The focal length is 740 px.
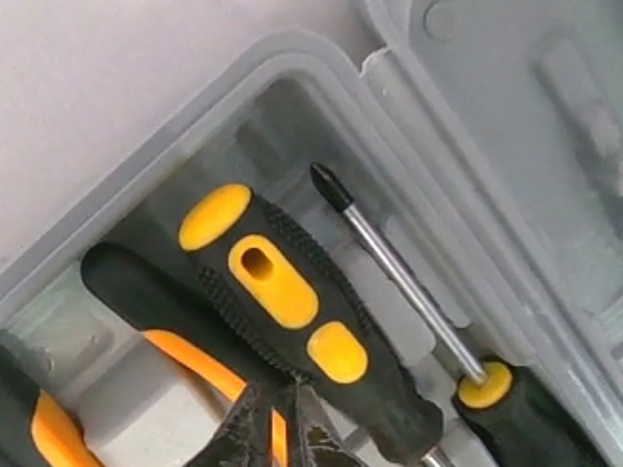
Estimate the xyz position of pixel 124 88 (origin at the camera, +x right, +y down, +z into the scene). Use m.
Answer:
(-0.040, -0.030, 0.160)

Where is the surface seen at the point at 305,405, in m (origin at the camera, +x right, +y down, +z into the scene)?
(-0.001, 0.030, 0.127)

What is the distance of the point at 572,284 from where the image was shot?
20.7cm

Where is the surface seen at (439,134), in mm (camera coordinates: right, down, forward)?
(28, -21, 166)

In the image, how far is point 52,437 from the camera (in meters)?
0.15

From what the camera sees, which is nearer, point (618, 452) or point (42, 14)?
point (42, 14)

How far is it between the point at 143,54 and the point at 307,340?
0.228 feet

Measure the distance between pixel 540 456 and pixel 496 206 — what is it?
0.235ft

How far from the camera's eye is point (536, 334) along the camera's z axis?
7.23 inches

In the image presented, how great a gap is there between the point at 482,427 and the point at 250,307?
82 mm

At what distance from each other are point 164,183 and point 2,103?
0.120 feet

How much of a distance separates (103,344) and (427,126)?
0.09 metres

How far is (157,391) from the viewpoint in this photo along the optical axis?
0.16 metres

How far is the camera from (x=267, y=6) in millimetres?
165

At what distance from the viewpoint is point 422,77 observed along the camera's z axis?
0.539 ft

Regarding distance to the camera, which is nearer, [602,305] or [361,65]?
[361,65]

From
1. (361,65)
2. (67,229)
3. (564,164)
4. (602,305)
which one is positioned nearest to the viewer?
(67,229)

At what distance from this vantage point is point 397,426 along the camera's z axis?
176 mm

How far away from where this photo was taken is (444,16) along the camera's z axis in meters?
0.17

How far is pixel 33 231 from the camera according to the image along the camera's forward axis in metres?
0.16

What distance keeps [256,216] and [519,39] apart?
0.08 metres

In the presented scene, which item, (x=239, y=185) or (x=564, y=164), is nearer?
(x=239, y=185)

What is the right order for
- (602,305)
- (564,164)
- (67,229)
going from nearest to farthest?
(67,229)
(564,164)
(602,305)
